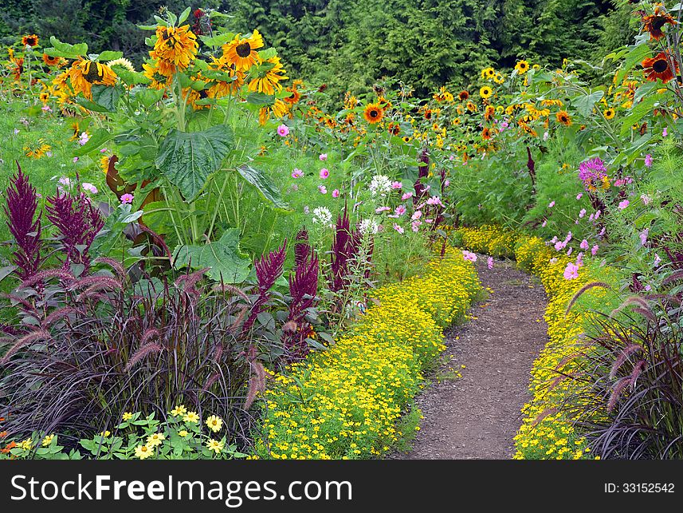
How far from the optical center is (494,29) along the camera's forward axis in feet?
48.4

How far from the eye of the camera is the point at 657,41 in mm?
3863

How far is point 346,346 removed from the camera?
385 cm

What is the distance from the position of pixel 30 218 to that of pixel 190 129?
4.01ft

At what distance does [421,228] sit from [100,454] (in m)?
4.30

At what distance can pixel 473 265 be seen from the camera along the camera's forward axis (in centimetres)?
707

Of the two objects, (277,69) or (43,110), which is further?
(43,110)

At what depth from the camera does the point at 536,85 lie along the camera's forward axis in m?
5.85

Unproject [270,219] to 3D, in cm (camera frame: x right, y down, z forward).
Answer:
(-43, -22, 417)

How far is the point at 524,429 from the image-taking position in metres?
3.21

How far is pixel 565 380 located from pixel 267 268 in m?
1.51

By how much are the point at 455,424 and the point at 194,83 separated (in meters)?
2.24

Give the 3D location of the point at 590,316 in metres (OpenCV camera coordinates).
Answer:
(1.31, 0.31, 3.63)

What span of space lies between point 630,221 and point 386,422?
1.99m

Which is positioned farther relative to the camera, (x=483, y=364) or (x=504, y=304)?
(x=504, y=304)

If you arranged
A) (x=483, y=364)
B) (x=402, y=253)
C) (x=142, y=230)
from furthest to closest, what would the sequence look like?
(x=402, y=253) → (x=483, y=364) → (x=142, y=230)

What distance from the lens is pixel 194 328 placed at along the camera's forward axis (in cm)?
286

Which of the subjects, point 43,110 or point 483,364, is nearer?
point 483,364

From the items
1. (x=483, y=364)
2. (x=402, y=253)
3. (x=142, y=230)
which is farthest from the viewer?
(x=402, y=253)

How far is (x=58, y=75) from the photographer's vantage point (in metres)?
3.69

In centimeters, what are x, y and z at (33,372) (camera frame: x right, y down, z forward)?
(-126, 47, 282)

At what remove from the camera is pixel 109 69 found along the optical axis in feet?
11.1

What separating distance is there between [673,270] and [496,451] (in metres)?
1.20
